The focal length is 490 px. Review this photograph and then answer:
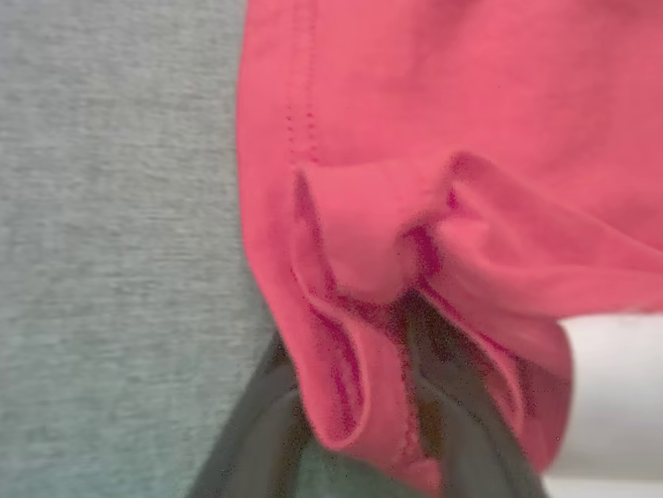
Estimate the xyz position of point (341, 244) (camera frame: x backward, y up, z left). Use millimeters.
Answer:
(-79, 1, -2)

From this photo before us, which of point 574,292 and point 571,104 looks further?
point 571,104

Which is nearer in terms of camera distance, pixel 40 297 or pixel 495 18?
pixel 40 297

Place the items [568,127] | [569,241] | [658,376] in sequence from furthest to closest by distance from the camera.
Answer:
[568,127] > [569,241] > [658,376]

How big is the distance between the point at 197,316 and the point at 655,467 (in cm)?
8.5

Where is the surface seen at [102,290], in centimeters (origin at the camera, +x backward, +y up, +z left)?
(-9.3, -0.8, 4.3)

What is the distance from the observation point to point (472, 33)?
130mm

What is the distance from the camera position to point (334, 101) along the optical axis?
0.111 m

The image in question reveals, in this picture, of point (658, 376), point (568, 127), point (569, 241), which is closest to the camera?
point (658, 376)

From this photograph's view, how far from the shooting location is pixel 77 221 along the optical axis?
97mm

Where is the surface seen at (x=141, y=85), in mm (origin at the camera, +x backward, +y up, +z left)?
(-111, 36, 42)

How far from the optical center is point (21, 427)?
0.083 meters

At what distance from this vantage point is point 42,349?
0.287ft

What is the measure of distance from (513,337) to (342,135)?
2.24 inches

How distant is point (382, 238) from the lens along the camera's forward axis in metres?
0.077

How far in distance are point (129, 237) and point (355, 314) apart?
1.86 inches

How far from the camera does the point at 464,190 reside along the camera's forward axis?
8.6 cm

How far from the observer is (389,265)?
0.079 m

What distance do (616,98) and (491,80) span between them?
0.039m

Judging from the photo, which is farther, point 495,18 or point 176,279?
point 495,18

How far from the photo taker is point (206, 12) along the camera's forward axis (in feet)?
0.400

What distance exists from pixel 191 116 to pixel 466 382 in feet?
0.263
